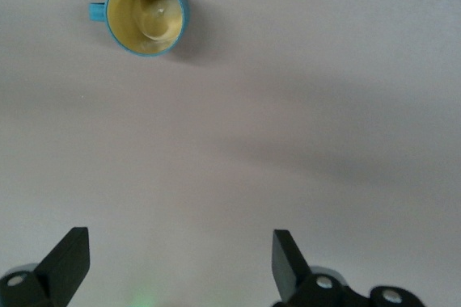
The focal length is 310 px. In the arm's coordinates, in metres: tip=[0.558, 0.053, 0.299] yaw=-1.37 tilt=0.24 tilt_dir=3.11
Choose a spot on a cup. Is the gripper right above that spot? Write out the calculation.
Cup: pixel (143, 11)
Where the gripper would land: (206, 91)
Gap right in the image ~ -0.081 m
Gap up in the image ~ 0.109 m
Image right, in the arm's axes = (cos(yaw), sin(yaw)) = (cos(-1.37), sin(-1.37)) = (0.199, -0.980)
Image up, in the arm's axes = (-sin(yaw), cos(yaw)) = (0.980, 0.199)
Move = gap right * image right + gap up * image up = -0.081 * (0.199, -0.980) + 0.109 * (0.980, 0.199) = (0.091, 0.101) m
Target = tip + move = (0.558, 0.053) + (0.091, 0.101) = (0.649, 0.154) m
Distance to move = sqrt(0.091**2 + 0.101**2) = 0.136 m
Lined up (within 0.02 m)? 0.136 >= 0.02, so no
